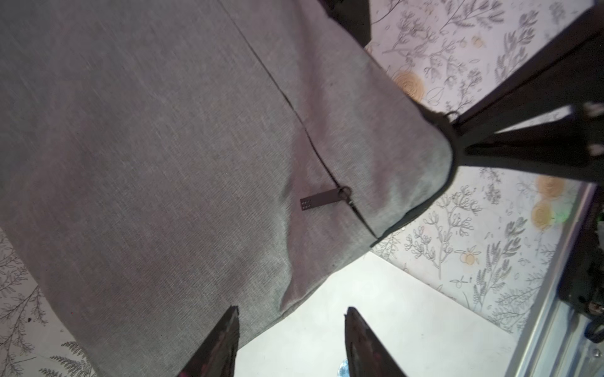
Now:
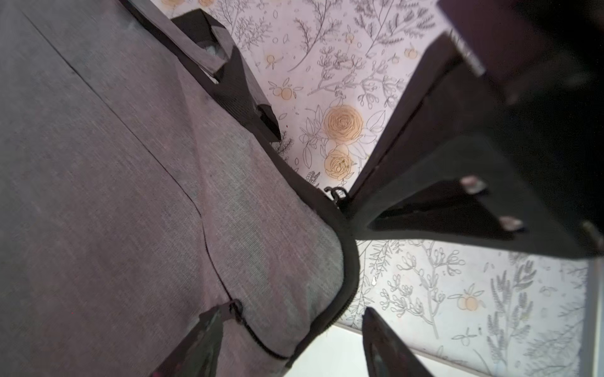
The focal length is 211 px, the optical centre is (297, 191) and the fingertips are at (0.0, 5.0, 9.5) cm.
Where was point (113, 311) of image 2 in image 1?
[212, 189]
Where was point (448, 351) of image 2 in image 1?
[445, 289]
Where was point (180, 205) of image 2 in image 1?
[280, 111]
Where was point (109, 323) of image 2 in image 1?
[208, 198]
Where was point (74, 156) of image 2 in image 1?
[178, 39]
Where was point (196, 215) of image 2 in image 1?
[296, 123]
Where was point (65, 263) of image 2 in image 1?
[167, 138]
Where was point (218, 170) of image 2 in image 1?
[339, 81]
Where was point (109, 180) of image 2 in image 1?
[212, 71]
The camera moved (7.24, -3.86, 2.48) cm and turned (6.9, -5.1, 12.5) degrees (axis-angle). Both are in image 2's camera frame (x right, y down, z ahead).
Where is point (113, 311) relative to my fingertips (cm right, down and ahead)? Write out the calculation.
Same point in image 1: (212, 189)
Lens distortion: small
Without the rotation = (212, 189) rotated by (-6.9, 5.1, -12.5) degrees = (236, 230)
Shift in x = 236 − 113 = 123 px
Pixels from centre = 236 − 297 = -61 px
Depth = (focal length × move right − pixels from centre × move ahead) ÷ shift = (211 × 7.24 − (-61) × 2.48) ÷ 123 = (1527.64 − (-151.28)) ÷ 123 = 1678.92 ÷ 123 = 13.6 cm
Right of the camera ≈ -11.9 cm
Down from the camera ≈ 7.2 cm
Offset = (right, down, depth) − fingertips = (-11.9, 7.2, 13.6) − (0.0, 5.0, 9.5) = (-11.9, 2.2, 4.1) cm
Is that point where the fingertips would close? no
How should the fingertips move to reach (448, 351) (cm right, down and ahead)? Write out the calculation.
Same point in image 1: (445, 289)
Lens distortion: small
Without the rotation = (445, 289) rotated by (-6.9, 5.1, -12.5) degrees = (509, 288)
Shift in y = 288 − 351 = -63 px
Pixels from centre = 288 − 191 = 97 px
Depth = (focal length × move down − pixels from centre × move ahead) ÷ shift = (211 × (-3.86) − 97 × 2.48) ÷ (-63) = (-814.46 − 240.56) ÷ (-63) = -1055.02 ÷ (-63) = 16.7 cm
Right of the camera ≈ 12.0 cm
Down from the camera ≈ 11.9 cm
Offset = (right, down, depth) − fingertips = (12.0, 11.9, 16.7) − (0.0, 5.0, 9.5) = (12.0, 6.9, 7.2) cm
Is that point where the fingertips would close? no
